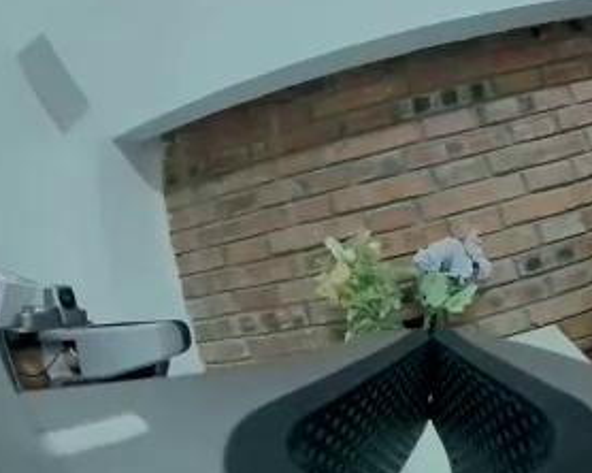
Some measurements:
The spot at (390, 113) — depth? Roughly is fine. Approximately 666 mm
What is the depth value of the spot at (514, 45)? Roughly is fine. Approximately 523 mm
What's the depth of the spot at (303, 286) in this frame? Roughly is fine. Approximately 781 mm
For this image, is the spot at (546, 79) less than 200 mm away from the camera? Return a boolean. False
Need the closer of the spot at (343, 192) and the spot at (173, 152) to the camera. The spot at (343, 192)
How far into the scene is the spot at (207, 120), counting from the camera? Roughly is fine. Approximately 878 mm
